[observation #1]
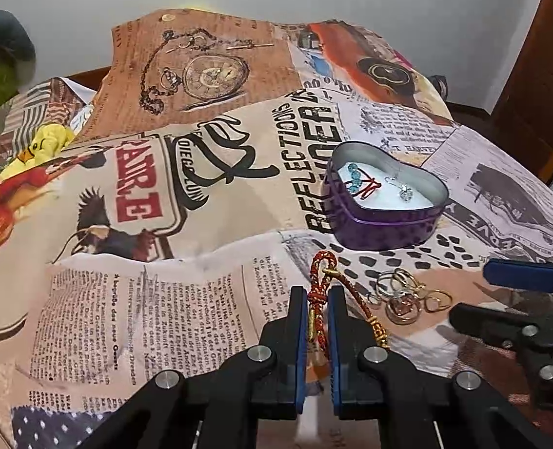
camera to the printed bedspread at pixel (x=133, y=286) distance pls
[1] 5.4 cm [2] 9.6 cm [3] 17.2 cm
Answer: 3
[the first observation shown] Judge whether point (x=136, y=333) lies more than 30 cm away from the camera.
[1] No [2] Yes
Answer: 1
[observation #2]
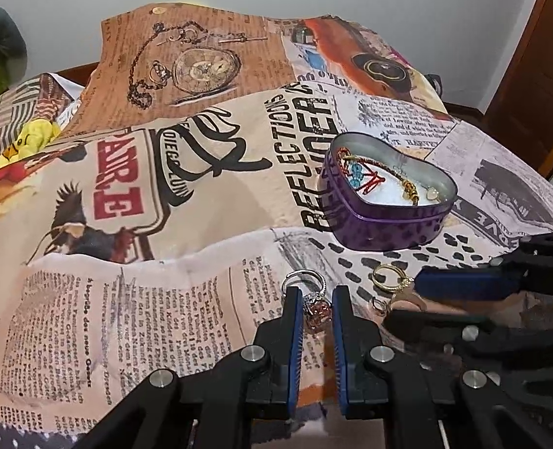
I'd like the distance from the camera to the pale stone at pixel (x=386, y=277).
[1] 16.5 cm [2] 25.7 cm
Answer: 1
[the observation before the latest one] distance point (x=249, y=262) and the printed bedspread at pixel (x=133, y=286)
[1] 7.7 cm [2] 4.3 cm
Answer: 1
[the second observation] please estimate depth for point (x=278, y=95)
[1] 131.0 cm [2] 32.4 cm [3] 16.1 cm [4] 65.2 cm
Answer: 2
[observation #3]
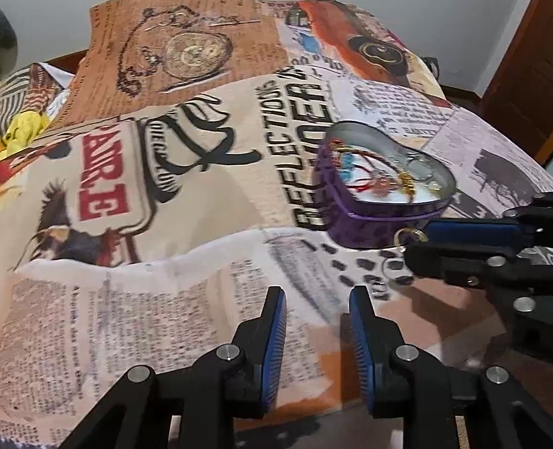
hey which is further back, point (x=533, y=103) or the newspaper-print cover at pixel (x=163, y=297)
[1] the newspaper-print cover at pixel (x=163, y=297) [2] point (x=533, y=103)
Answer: 2
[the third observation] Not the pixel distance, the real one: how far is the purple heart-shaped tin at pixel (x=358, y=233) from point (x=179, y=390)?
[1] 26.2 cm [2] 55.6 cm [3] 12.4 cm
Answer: 3
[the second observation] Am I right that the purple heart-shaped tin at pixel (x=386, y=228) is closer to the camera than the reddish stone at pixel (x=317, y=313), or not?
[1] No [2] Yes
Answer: 1
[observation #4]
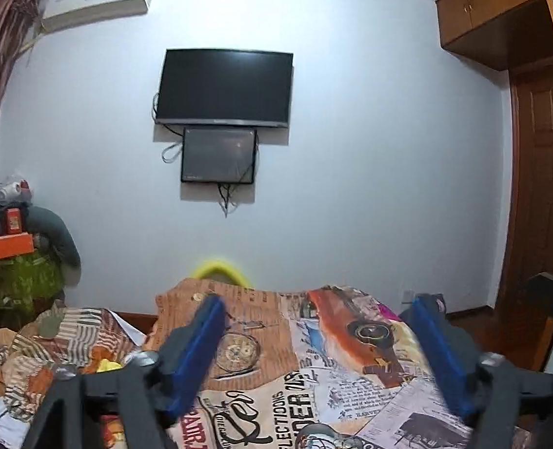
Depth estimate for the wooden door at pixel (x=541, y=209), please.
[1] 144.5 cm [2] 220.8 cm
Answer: 1
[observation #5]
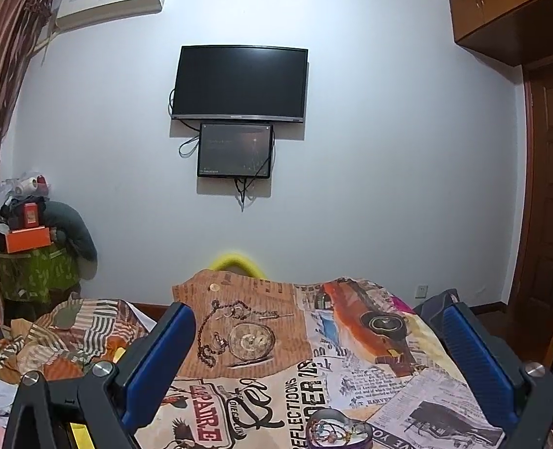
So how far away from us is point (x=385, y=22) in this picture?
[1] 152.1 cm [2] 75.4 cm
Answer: 1
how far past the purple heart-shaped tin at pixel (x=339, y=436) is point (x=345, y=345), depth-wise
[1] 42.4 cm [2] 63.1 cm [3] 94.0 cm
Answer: 1
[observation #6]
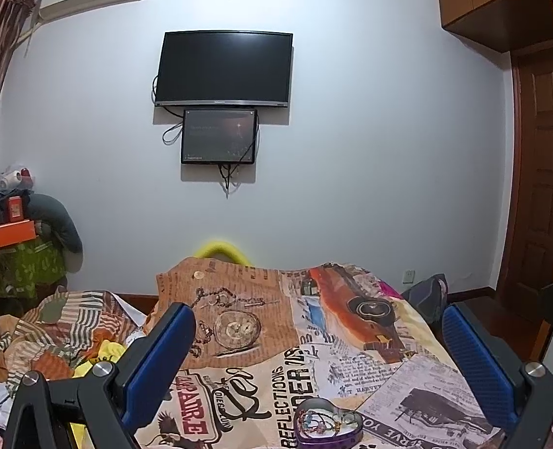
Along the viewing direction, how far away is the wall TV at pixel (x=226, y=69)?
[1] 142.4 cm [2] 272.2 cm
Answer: 1
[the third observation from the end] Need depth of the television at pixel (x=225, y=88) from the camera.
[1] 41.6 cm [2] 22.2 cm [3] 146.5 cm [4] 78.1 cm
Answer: 3
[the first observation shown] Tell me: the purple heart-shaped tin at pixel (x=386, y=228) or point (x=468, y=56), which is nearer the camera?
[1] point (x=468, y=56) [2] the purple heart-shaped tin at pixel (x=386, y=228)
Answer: 2
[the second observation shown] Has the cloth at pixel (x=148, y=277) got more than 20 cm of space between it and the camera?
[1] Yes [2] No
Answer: 2
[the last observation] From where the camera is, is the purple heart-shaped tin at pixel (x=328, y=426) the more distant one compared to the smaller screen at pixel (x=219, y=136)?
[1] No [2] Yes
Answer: 1
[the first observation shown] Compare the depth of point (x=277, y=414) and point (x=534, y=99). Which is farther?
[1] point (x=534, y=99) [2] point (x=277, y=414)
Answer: 1
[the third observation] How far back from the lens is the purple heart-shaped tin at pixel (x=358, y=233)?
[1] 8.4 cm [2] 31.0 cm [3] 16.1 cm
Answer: 3
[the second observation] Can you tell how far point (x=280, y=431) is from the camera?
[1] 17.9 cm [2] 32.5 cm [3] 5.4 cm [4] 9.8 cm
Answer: 4
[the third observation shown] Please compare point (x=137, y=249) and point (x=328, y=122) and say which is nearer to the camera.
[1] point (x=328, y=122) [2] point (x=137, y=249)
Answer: 2
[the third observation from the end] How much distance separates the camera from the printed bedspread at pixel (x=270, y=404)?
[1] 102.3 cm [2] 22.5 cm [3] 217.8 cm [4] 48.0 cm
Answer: 4
